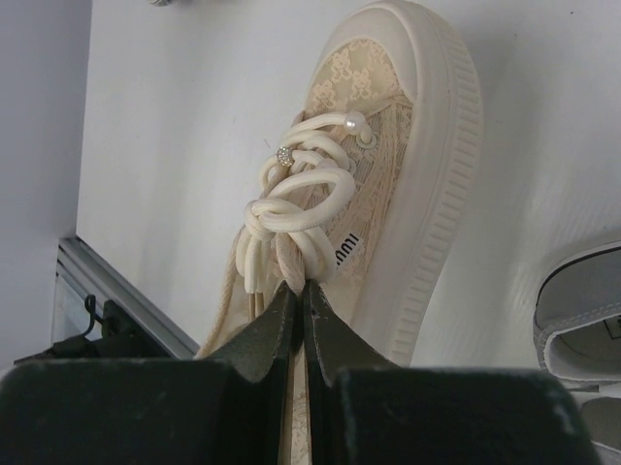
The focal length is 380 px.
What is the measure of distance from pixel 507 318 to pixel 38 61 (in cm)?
72.2

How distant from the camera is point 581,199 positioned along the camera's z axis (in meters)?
0.22

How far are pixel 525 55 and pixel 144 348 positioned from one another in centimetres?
54.8

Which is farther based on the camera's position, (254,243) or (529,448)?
(254,243)

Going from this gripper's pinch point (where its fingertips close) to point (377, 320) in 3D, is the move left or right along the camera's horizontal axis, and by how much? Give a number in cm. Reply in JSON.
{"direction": "right", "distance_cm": 3.4}

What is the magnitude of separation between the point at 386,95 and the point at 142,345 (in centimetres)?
50.7

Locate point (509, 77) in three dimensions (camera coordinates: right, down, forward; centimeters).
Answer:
(12.5, -9.9, 23.5)

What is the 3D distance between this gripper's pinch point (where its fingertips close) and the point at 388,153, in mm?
69

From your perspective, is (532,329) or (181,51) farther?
(181,51)

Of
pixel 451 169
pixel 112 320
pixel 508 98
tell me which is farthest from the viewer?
pixel 112 320

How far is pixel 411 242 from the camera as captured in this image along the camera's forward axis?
169mm

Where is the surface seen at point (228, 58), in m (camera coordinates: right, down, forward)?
(-0.084, -0.182, 0.387)

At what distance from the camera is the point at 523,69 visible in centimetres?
23.0

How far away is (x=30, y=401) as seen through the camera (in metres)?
0.03

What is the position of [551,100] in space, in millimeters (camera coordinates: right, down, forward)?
(143, -81, 223)

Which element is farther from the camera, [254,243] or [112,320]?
[112,320]

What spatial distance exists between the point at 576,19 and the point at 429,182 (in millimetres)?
147

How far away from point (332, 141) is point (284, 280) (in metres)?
0.06

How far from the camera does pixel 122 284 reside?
583 millimetres

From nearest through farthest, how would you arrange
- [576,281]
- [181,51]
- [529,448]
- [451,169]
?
[529,448], [451,169], [576,281], [181,51]

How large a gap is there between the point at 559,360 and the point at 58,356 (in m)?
0.52

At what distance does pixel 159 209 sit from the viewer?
1.619ft

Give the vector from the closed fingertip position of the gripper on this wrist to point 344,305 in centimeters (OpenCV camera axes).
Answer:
(1.9, 1.0, 1.6)

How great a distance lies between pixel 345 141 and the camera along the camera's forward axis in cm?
16.0

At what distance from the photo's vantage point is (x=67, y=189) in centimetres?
69.1

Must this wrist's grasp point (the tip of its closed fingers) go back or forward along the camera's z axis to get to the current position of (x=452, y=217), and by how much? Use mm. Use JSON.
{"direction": "forward", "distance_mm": 23}

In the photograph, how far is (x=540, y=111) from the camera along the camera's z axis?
227 mm
